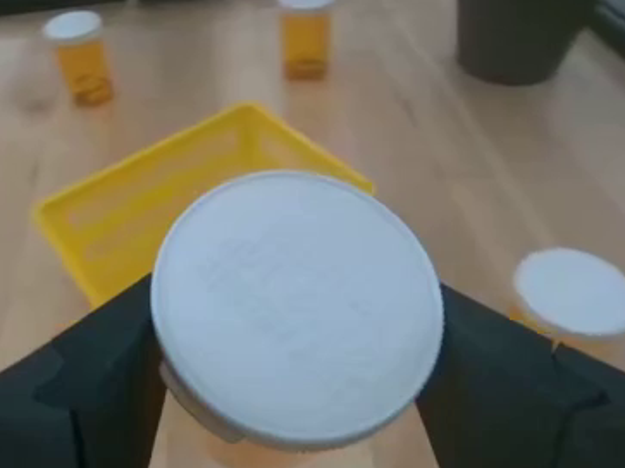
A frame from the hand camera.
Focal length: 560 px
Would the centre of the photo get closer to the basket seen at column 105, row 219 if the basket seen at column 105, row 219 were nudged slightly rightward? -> yes
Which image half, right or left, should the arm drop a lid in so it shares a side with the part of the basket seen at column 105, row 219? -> left
